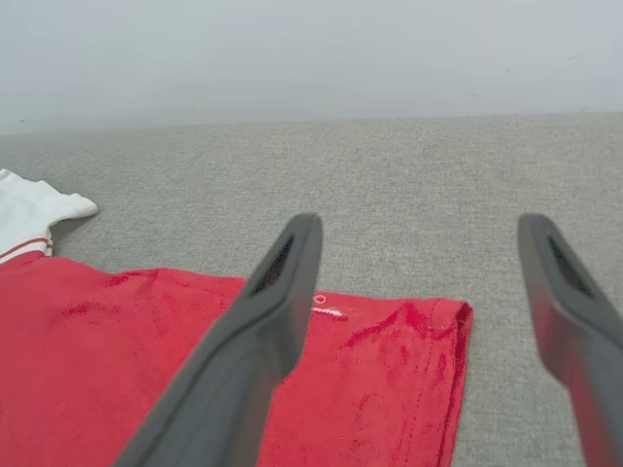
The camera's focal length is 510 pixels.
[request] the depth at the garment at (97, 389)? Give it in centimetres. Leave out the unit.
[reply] 27.5
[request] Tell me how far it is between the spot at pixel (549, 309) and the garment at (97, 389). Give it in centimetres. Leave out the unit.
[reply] 25.0
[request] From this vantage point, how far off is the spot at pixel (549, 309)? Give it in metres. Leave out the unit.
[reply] 0.079
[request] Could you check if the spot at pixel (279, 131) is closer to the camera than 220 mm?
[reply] No.
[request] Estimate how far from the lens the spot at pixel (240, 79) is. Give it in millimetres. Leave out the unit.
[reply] 640
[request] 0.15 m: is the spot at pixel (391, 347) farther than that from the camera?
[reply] Yes.
